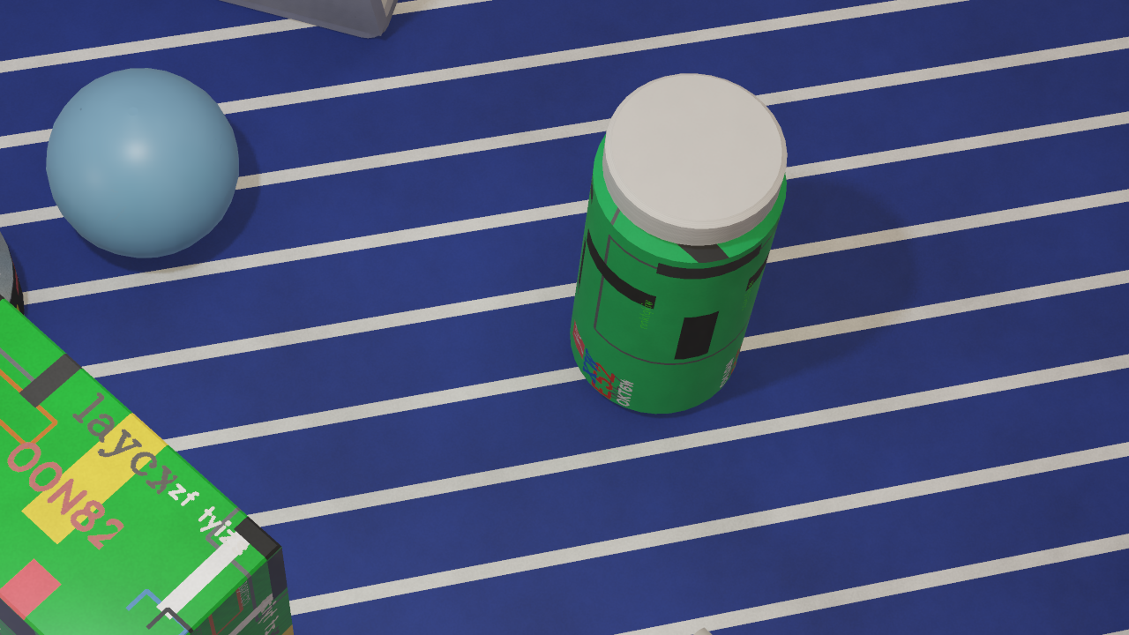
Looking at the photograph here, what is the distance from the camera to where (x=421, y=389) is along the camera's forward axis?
830 millimetres

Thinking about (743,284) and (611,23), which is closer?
(743,284)

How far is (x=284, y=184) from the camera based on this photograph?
2.849 ft

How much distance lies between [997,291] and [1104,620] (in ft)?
0.458

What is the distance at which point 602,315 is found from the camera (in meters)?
0.779

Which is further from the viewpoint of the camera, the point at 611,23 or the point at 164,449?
the point at 611,23

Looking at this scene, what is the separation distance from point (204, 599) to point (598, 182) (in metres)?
0.235

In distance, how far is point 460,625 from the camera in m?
0.787

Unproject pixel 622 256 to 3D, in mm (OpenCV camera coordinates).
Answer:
(19, -21, 735)

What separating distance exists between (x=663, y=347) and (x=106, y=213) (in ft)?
0.689

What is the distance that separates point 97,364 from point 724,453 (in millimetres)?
240

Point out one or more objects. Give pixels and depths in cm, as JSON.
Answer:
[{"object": "ball", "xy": [142, 162], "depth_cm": 79.2}]

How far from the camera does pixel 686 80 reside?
731 millimetres

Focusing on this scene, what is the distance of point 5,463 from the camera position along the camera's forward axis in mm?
571

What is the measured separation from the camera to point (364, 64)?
0.897 m

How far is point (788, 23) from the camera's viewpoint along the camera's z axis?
921mm

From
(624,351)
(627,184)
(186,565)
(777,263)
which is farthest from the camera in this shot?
(777,263)

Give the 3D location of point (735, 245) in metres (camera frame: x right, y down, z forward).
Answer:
(0.057, -0.024, 0.723)
